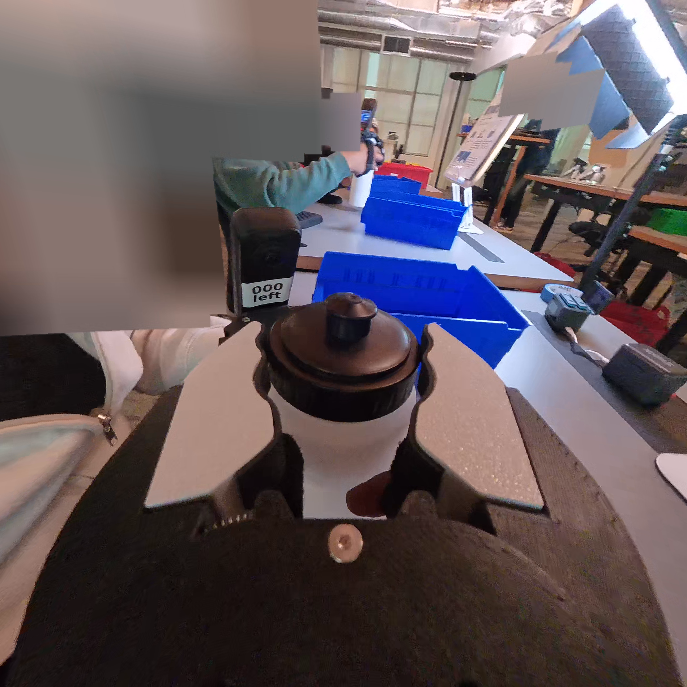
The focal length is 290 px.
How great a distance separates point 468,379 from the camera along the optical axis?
93mm

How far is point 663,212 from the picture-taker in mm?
1649

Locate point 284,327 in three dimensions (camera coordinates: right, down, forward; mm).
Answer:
(-25, -7, 122)

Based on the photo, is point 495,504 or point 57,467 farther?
point 57,467

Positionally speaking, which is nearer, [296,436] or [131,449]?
[131,449]

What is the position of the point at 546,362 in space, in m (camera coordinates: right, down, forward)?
(0.339, 0.033, 0.485)

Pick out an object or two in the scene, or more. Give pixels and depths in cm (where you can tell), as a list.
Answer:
- tape roll [553, 292]
- lid [341, 367]: 10.7 cm
- black box [643, 374]: 41.2 cm

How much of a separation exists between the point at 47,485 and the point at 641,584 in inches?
11.84

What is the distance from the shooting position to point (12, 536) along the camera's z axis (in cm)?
18.9

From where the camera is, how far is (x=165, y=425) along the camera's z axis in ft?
0.25

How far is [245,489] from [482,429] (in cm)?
6.1

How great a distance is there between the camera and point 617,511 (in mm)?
288

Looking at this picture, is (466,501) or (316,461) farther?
(316,461)

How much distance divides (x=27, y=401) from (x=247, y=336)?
8.54 inches

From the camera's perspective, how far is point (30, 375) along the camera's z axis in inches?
8.45

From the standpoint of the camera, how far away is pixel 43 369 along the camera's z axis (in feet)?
0.73

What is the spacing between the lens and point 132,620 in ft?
0.14

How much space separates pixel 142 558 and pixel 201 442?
24 millimetres
